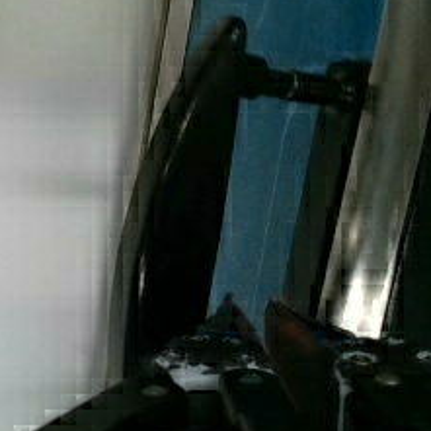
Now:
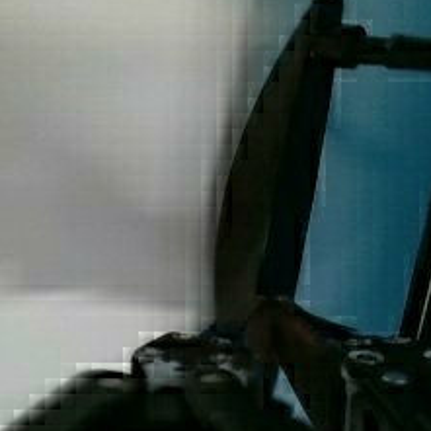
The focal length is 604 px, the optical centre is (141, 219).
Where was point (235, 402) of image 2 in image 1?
on the gripper
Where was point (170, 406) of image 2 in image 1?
on the gripper
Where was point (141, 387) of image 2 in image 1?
on the gripper
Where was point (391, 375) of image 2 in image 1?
on the gripper
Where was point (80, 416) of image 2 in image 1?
on the gripper
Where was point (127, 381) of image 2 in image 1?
on the gripper
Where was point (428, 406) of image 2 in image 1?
on the gripper
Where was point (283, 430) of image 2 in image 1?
on the gripper
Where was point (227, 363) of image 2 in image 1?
on the gripper
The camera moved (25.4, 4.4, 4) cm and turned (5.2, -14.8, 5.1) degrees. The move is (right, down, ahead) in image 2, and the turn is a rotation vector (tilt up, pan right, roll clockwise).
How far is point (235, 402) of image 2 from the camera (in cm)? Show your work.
Same point in image 1: it moves with the camera, so can't triangulate
Depth ≈ 10.0 cm
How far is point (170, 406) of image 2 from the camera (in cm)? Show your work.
Same point in image 1: it moves with the camera, so can't triangulate
Depth ≈ 10.8 cm
